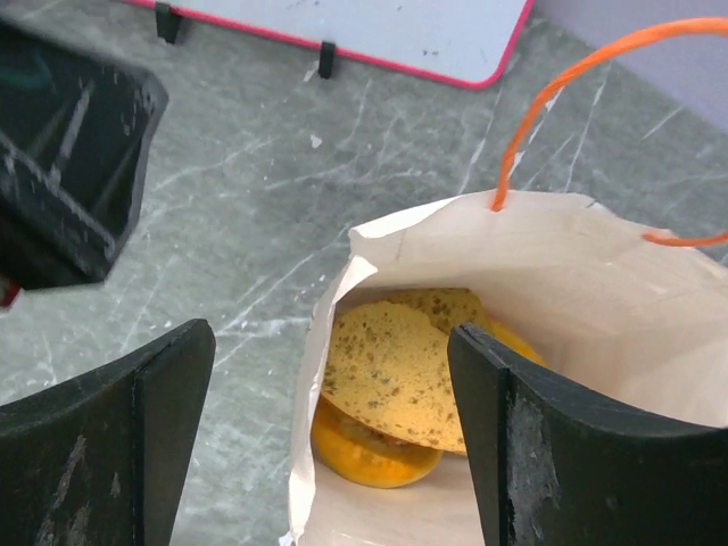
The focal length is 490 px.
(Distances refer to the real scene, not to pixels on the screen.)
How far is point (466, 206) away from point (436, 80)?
0.346 metres

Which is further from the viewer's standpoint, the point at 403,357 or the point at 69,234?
the point at 403,357

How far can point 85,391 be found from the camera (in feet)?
0.293

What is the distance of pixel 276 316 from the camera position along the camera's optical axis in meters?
0.450

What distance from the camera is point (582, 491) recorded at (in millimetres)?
66

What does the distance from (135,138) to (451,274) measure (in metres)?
0.203

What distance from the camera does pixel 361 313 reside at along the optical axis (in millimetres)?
314

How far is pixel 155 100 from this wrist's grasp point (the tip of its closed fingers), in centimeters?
9.3

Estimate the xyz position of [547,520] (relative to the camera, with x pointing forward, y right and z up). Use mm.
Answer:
(78, 29, -39)

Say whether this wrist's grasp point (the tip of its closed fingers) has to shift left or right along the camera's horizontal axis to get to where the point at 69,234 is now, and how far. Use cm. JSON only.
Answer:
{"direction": "left", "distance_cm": 5.3}

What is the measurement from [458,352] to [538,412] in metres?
0.053

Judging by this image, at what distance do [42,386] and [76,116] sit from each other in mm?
380

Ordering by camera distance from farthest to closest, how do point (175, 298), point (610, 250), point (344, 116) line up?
point (344, 116)
point (175, 298)
point (610, 250)

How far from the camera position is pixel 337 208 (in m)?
0.475

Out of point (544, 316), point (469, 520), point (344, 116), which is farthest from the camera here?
point (344, 116)

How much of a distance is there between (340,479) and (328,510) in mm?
47

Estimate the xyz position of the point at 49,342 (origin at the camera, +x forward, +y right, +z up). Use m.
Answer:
(0.420, -0.275, -0.061)

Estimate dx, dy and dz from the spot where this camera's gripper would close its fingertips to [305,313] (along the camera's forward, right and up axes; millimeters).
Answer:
(305, -44, -19)

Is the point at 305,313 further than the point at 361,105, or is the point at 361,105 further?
the point at 361,105

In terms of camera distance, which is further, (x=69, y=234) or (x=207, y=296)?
(x=207, y=296)

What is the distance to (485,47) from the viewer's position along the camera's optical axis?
0.463 metres

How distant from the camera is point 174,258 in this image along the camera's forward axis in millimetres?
446

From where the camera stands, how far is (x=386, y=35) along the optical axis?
0.460m

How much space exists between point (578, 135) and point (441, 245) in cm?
36.7

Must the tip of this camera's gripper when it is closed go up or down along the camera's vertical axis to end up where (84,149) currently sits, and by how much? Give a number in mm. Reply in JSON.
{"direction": "up", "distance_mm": 49}

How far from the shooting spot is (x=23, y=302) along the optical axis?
0.422 meters

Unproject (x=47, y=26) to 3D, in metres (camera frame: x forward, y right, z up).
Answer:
(0.467, -0.310, 0.241)
